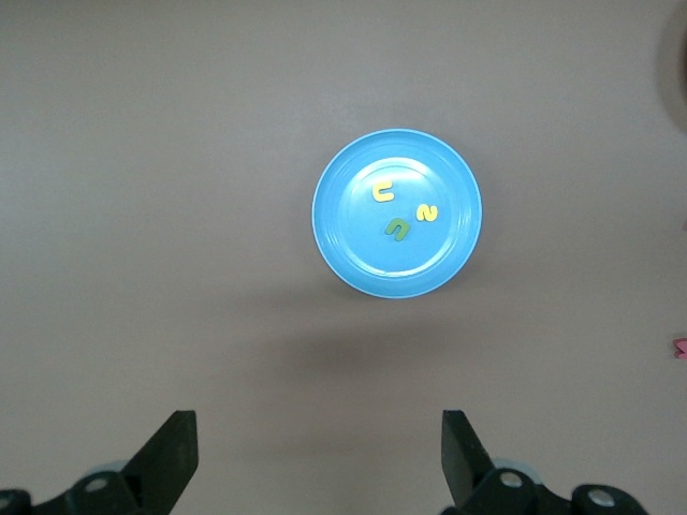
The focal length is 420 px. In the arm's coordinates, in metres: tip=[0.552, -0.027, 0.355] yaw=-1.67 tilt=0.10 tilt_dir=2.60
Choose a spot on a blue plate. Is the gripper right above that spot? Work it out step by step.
Blue plate: pixel (353, 243)
Going straight down, the gripper lands at: (351, 261)
Error right in the picture ≈ 0.004 m
Error up in the picture ≈ 0.021 m
Picture right, in the arm's axes = (cos(yaw), sin(yaw)) = (cos(-1.67), sin(-1.67)) = (-0.099, -0.995)
Picture up, in the arm's axes = (-sin(yaw), cos(yaw)) = (0.995, -0.099)
Move = error right × picture right + error up × picture up = 0.004 × (-0.099, -0.995) + 0.021 × (0.995, -0.099) = (0.020, -0.006) m
New position = tip + move = (0.552, -0.027) + (0.020, -0.006) = (0.572, -0.033) m
Length of the move = √(0.020² + (-0.006)²) = 0.021 m
Lined up (within 0.02 m)? 0.021 ≥ 0.02, so no
